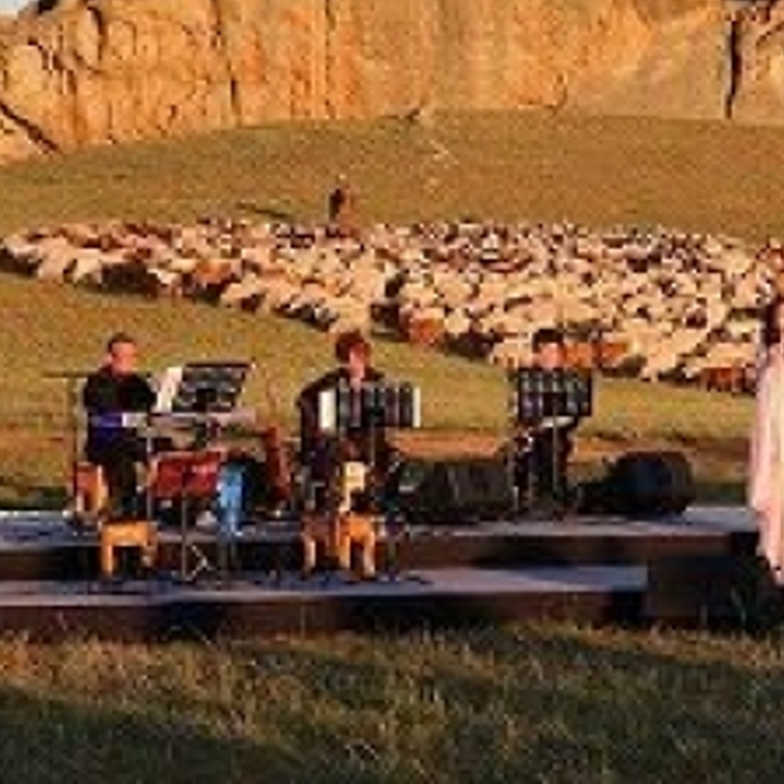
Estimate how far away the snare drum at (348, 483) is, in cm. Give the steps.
Endpoints: (350, 460), (350, 511)
Actual span ≈ 31.2 cm
Apparent span = 511 − 460 = 51 px
Focal length ≈ 3150 px
Distance from the camera = focal length × actual span ÷ apparent span = 3150 × 31.2 ÷ 51 = 1927.1 cm
